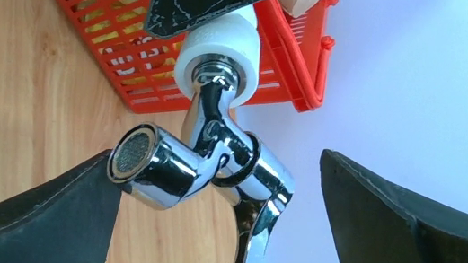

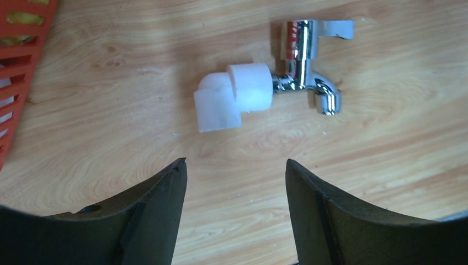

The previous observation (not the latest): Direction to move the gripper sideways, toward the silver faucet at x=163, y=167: left.
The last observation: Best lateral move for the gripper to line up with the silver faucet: right.
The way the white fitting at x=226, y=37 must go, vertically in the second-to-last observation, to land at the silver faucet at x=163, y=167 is down.
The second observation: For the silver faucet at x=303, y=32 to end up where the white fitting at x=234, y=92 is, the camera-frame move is 5.2 cm left, 4.7 cm down and 0.6 cm back.
